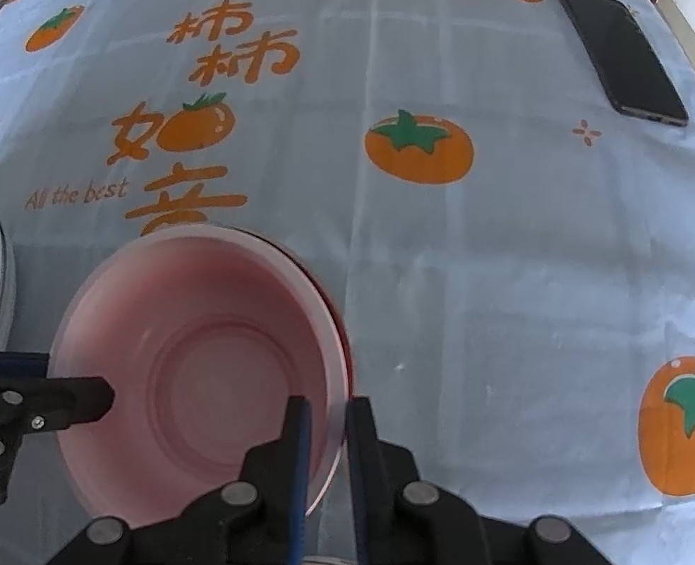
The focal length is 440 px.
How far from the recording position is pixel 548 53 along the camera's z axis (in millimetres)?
275

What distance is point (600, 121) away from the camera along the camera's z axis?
24.8cm

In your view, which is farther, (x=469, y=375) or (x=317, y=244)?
(x=317, y=244)

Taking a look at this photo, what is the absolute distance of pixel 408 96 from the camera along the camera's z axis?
0.863 feet

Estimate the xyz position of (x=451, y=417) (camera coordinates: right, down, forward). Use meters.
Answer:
(0.049, 0.062, 0.190)

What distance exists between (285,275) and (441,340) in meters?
0.096

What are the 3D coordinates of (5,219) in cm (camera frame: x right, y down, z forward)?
(-27.1, -5.4, 26.3)

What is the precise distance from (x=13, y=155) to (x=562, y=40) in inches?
19.00

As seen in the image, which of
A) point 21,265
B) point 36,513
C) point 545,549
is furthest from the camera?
point 21,265

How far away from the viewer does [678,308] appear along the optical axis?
197 mm

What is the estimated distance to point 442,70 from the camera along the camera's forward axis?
271 millimetres

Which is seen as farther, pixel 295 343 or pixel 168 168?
pixel 168 168

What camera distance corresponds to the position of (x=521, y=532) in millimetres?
69

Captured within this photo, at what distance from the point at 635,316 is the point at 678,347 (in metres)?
0.036

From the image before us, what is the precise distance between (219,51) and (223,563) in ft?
1.137

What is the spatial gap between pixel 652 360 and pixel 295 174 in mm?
228

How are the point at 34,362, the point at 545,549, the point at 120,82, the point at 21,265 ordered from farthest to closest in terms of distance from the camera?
the point at 120,82, the point at 21,265, the point at 34,362, the point at 545,549

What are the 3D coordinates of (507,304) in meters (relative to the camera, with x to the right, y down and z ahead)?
(0.081, 0.011, 0.207)

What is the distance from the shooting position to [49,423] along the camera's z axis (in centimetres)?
11.3

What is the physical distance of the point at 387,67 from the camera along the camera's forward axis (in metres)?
0.275

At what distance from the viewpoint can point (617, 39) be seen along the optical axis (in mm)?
273

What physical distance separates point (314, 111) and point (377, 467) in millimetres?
234

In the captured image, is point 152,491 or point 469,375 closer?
point 152,491
